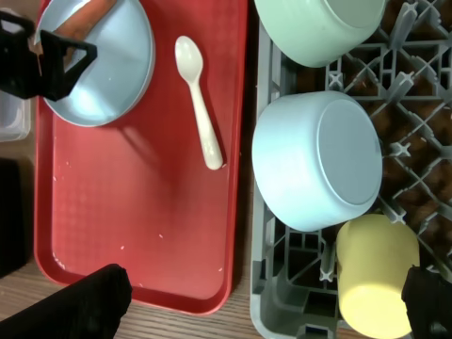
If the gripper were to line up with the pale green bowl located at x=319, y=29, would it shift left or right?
right
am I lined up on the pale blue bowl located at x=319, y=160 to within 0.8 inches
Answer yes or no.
no
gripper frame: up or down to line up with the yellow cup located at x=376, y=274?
down
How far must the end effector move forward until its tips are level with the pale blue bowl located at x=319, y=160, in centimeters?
about 11.5 centimeters
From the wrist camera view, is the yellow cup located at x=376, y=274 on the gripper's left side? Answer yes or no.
no
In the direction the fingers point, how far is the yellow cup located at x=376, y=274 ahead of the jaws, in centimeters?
about 10.3 centimeters
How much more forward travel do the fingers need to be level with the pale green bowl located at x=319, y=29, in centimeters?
about 17.1 centimeters
